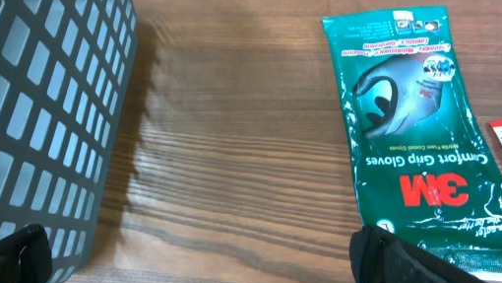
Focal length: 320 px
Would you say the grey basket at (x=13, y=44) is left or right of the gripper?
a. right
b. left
b
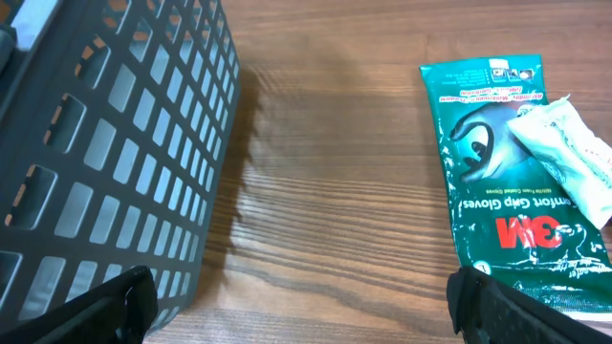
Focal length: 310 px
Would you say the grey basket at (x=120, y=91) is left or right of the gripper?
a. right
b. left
b
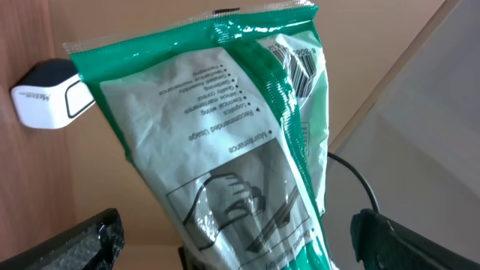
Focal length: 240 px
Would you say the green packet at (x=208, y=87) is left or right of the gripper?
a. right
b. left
b
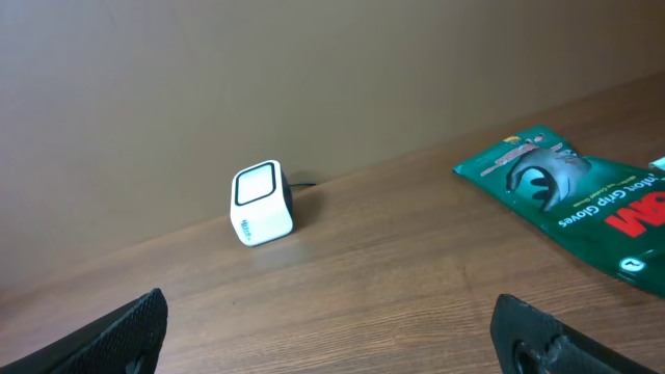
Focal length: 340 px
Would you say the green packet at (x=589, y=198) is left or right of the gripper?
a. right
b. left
a
